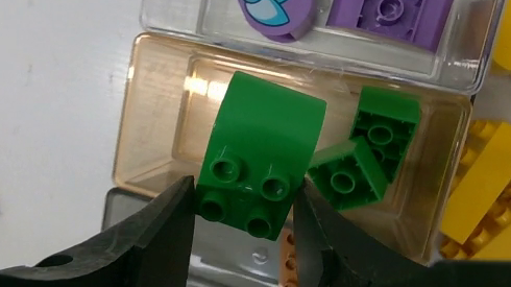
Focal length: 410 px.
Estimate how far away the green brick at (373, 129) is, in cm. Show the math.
True span ≈ 3.0 cm
Edges: (353, 123), (410, 142)
Span in the image = √((410 - 353)² + (142 - 123)²) = 60 px
Distance from the camera = focal length · true span / span in the image = 410 · 3.0 / 60 = 20.5 cm
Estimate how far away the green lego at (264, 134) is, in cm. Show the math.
True span ≈ 4.8 cm
Edges: (233, 225), (281, 86)
Span in the image = √((281 - 233)² + (225 - 86)²) = 147 px
Distance from the camera = focal length · true span / span in the image = 410 · 4.8 / 147 = 13.4 cm
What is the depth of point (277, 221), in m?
0.13
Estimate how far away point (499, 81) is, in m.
0.23
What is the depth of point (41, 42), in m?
0.28
